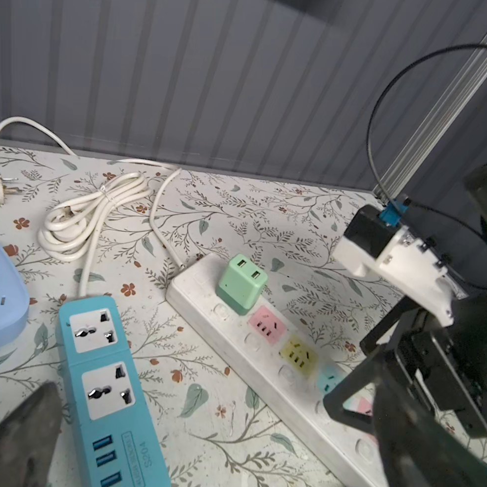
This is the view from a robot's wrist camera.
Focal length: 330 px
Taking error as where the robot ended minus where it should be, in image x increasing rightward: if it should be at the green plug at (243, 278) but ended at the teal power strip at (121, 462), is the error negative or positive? negative
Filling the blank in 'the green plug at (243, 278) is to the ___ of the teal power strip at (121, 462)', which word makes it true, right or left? right
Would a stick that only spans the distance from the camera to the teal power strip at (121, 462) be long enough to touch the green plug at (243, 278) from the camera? no
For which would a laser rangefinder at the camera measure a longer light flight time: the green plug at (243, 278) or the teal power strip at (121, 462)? the green plug
